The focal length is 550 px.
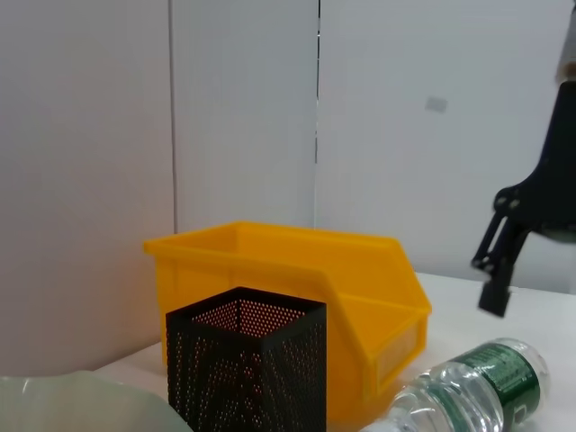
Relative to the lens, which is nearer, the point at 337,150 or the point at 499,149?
the point at 499,149

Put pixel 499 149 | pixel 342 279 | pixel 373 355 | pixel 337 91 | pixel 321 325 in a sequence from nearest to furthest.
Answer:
pixel 321 325 < pixel 373 355 < pixel 342 279 < pixel 499 149 < pixel 337 91

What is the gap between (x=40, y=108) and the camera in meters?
0.43

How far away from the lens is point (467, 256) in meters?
0.84

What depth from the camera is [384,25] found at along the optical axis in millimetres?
850

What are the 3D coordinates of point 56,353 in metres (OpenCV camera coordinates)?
(-0.189, 0.114, 0.465)

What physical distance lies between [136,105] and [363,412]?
340mm

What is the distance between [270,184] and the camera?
785 mm

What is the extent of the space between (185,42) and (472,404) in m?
0.44

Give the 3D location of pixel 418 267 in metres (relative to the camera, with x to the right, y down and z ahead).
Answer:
(0.219, 0.079, 0.875)

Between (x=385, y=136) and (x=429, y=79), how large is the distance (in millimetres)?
106

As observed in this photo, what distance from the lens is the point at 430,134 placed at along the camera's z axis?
2.747 feet

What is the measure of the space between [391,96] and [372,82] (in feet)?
0.13

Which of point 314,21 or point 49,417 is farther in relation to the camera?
point 314,21

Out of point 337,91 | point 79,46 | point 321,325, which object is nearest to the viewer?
point 321,325

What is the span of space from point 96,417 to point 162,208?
264mm

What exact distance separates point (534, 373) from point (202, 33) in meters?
0.47

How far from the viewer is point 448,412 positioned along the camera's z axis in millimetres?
340

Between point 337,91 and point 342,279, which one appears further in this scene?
point 337,91

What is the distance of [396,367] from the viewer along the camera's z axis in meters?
0.43

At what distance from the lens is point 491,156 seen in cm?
80.1

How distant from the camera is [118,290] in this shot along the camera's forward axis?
20.51 inches

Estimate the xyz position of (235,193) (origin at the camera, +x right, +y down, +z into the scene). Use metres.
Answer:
(-0.059, -0.031, 0.696)
